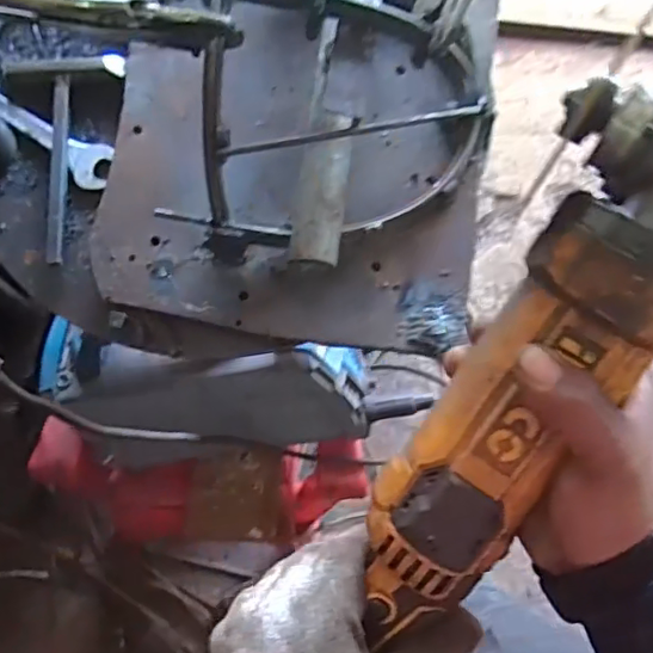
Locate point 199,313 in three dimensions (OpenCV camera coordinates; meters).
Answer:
(-0.090, -0.009, 0.483)

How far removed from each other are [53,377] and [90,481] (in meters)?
0.205

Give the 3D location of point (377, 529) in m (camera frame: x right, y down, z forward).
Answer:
(0.024, 0.096, 0.318)

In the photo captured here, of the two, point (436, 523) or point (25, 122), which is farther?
point (25, 122)

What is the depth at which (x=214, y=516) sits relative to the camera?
3.398 feet

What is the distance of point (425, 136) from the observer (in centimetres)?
51.9

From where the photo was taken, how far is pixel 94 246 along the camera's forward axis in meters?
0.499

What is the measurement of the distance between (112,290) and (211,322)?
77 mm

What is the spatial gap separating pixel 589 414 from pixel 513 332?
1.89 inches

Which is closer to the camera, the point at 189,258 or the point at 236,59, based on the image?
the point at 189,258

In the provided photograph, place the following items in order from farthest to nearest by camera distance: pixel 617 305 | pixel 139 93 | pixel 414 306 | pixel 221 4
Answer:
1. pixel 139 93
2. pixel 414 306
3. pixel 221 4
4. pixel 617 305

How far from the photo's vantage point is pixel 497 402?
285 millimetres

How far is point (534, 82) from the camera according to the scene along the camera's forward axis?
1.551 m

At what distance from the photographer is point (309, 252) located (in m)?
0.447

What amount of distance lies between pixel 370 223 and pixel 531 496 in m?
0.243

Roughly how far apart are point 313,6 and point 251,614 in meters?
0.344

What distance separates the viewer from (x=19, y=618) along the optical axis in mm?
1186

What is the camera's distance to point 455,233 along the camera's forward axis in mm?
495

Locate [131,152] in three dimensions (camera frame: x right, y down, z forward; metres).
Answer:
(-0.151, -0.135, 0.526)

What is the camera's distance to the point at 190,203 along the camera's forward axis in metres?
0.508

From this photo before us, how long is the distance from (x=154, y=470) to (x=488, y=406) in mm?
873

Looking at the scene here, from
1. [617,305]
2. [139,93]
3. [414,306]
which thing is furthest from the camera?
[139,93]

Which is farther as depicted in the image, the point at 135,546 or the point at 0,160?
the point at 135,546
